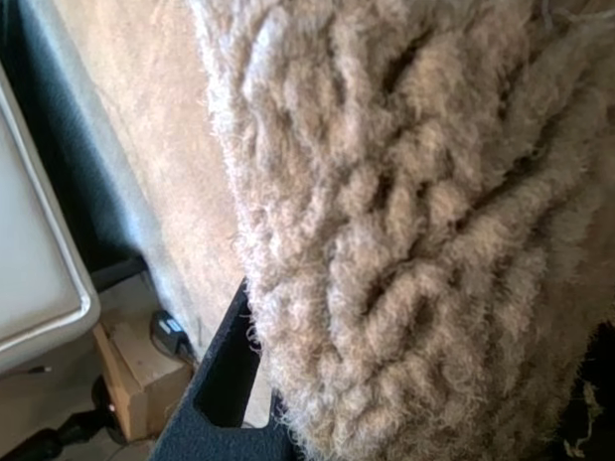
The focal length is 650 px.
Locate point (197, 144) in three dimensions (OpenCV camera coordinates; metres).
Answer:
(-0.137, -0.106, 0.823)

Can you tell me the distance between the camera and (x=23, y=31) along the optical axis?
142.7cm

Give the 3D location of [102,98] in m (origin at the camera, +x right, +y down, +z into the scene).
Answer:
(-0.339, -0.216, 1.101)

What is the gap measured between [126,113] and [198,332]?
1.411ft

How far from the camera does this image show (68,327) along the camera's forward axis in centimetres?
125.4

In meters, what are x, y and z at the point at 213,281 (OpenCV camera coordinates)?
(-0.144, 0.081, 0.998)

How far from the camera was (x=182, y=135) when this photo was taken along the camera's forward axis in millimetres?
858

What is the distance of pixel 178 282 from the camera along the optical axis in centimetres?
117.4

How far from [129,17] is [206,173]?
22.5 centimetres

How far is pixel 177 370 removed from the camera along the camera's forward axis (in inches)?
50.18

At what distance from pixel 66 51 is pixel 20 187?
0.280m

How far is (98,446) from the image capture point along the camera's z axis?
1616mm

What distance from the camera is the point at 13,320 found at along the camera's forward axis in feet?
3.996

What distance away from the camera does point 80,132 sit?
52.89 inches

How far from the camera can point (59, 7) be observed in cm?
111.1
